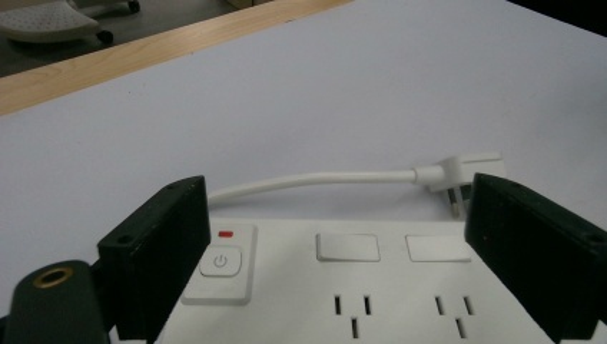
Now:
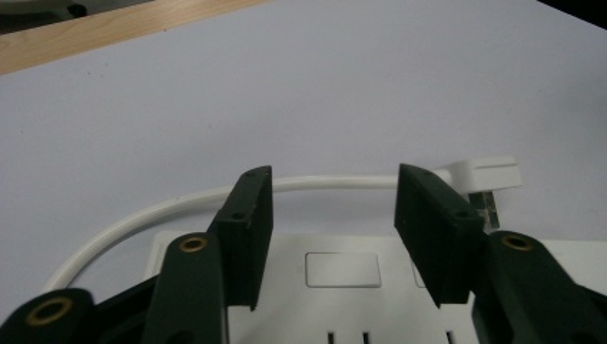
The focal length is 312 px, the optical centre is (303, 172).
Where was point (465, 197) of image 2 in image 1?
[456, 189]
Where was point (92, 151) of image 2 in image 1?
[135, 157]
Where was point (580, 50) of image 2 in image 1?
[576, 55]
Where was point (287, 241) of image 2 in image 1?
[300, 225]
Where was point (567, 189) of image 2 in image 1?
[557, 182]
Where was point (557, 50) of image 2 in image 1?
[553, 56]
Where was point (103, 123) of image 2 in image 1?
[143, 134]
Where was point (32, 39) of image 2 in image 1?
[80, 66]
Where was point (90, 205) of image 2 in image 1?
[136, 202]
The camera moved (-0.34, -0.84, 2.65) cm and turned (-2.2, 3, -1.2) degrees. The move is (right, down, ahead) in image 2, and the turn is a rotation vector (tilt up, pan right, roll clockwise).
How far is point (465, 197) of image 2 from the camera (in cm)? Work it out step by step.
In image 1: (456, 189)
Lens distortion: small
Corrected for the turn = (456, 189) rotated by (2.2, -3, 1.2) degrees = (436, 180)
Parallax in x = 436 - 465 = -29 px
Pixels from centre = 436 - 303 = 133 px
Depth = (focal length × move right - pixels from centre × move ahead) / parallax = (312 × (-0.34) - 133 × 2.65) / (-29) = (-106.08 - 352.45) / (-29) = -458.53 / (-29) = 15.8 cm
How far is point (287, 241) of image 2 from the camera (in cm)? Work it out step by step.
In image 1: (300, 225)
Lens distortion: small
Corrected for the turn = (300, 225) rotated by (2.2, -3, 1.2) degrees = (283, 213)
Parallax in y = 213 - 241 = -28 px
Pixels from centre = 213 - 172 = 41 px
Depth = (focal length × move down - pixels from centre × move ahead) / parallax = (312 × (-0.84) - 41 × 2.65) / (-28) = (-262.08 - 108.65) / (-28) = -370.73 / (-28) = 13.2 cm
